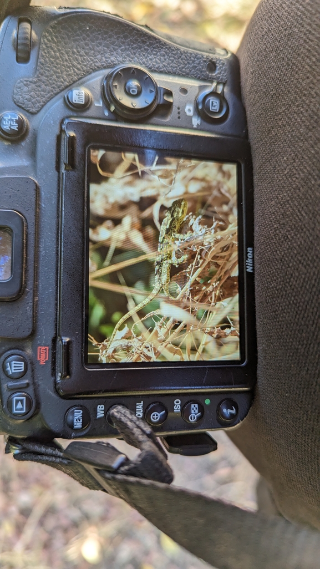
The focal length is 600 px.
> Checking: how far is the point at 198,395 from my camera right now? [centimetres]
19.2 cm
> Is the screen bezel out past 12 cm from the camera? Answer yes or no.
yes
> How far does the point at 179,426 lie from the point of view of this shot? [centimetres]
19.1 cm
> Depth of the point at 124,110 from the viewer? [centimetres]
18.5 cm
